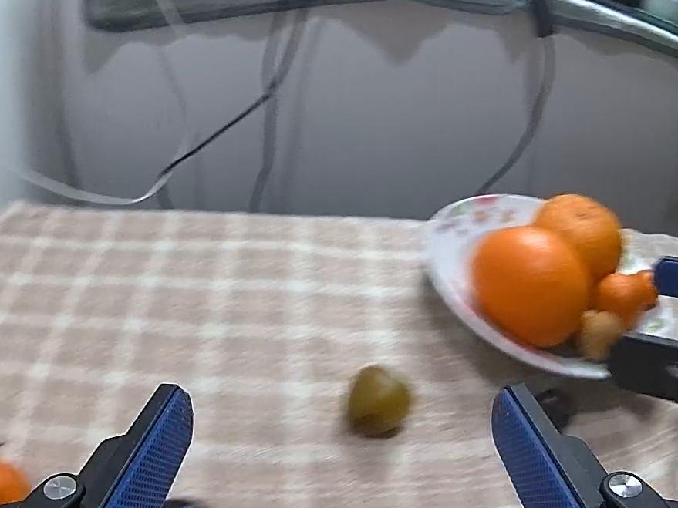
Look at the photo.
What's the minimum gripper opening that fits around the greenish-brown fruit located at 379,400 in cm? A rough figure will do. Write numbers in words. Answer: Three centimetres.
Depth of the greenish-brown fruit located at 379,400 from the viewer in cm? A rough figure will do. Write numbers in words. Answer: Twenty-one centimetres.
